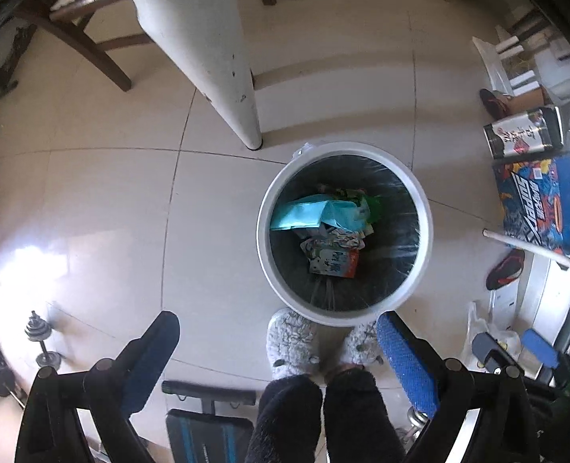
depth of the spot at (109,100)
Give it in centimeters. 53.7 cm.
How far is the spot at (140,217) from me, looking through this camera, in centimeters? 57.4 cm.
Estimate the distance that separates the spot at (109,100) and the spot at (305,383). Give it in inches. 38.5 in.
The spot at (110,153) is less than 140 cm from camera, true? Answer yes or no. Yes.
